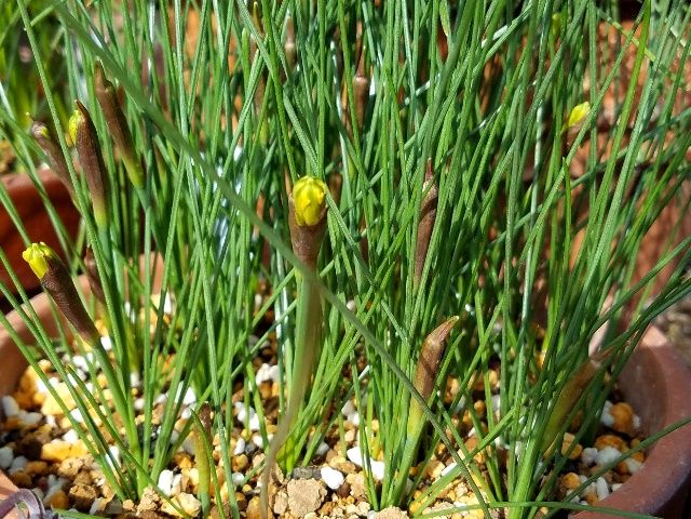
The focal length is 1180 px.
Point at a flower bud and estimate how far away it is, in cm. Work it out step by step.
Pixel: (90, 160)
Opposite edges: (77, 101), (105, 226)
Apparent size = sqrt((105 - 77)**2 + (226 - 101)**2) = 128 px
True size ~ 2.9 cm
Distance = focal length * true size / apparent size = 1180 * 2.9 / 128 = 26.7 cm
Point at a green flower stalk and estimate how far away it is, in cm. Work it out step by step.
Pixel: (425, 391)
Opposite edges: (395, 502), (449, 318)
Apparent size = sqrt((449 - 395)**2 + (502 - 318)**2) = 192 px
True size ~ 4.1 cm
Distance = focal length * true size / apparent size = 1180 * 4.1 / 192 = 25.2 cm
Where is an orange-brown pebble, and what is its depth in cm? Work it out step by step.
Pixel: (62, 450)
Opposite edges: (41, 452), (85, 448)
Apparent size = sqrt((85 - 41)**2 + (452 - 448)**2) = 44 px
True size ~ 1.2 cm
Distance = focal length * true size / apparent size = 1180 * 1.2 / 44 = 32.2 cm
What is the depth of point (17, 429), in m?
0.320
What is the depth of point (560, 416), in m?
0.264
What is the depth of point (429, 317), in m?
0.270
